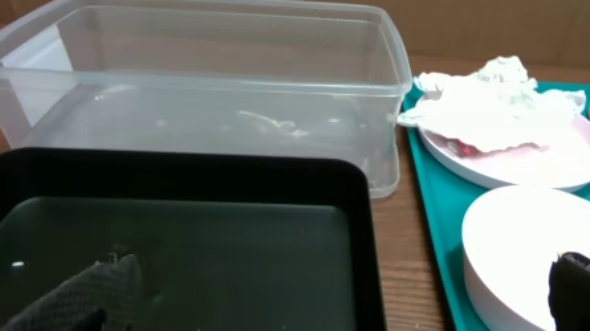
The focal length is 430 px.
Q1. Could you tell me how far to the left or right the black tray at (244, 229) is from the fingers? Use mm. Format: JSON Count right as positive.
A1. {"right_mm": -76}

